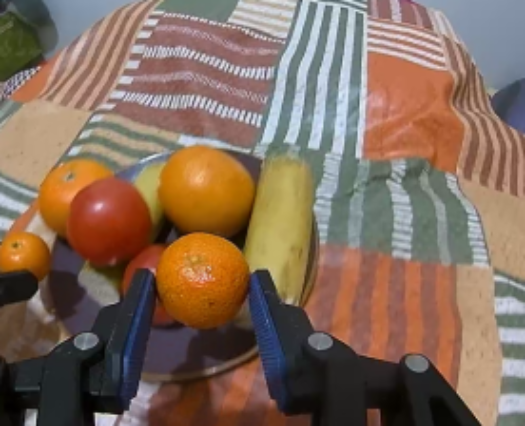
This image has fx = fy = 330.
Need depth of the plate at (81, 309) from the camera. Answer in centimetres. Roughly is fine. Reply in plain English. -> The plate at (81, 309) is at a depth of 19 cm.
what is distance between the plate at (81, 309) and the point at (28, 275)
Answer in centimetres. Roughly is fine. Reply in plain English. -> In the real scene, the plate at (81, 309) and the point at (28, 275) are separated by 5 cm, point to point.
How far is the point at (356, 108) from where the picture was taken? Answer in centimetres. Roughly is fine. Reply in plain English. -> The z-distance from the camera to the point at (356, 108) is 33 cm.
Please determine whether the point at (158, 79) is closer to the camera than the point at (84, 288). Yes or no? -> no
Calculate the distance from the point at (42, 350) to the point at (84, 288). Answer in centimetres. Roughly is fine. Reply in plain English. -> The actual distance between the point at (42, 350) and the point at (84, 288) is close to 5 cm.
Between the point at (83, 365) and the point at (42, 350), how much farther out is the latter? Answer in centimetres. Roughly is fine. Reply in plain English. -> Subtracting the depth of the point at (83, 365) from that of the point at (42, 350) gives 11 cm.
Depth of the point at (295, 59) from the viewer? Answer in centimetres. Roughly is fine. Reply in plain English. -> The point at (295, 59) sits 36 cm from the camera.
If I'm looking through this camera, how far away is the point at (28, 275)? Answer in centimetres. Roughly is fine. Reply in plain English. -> The picture puts the point at (28, 275) at a depth of 14 cm.
